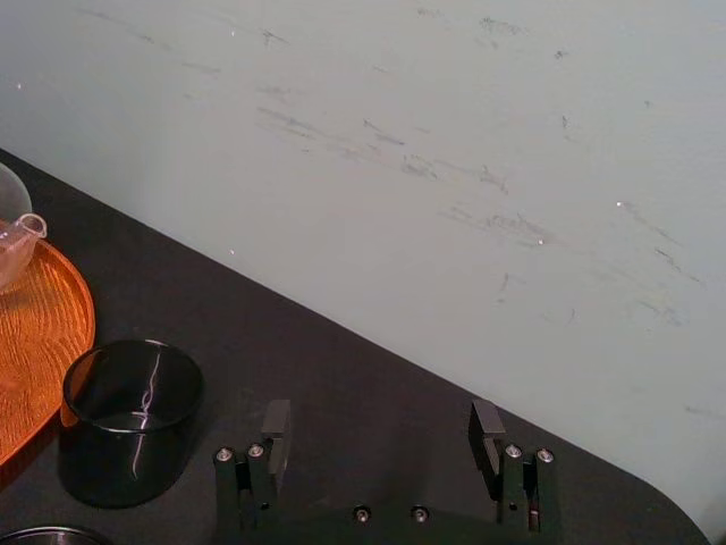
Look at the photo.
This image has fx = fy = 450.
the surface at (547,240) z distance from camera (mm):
375
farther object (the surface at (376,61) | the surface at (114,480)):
surface at (376,61)
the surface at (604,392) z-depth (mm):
406
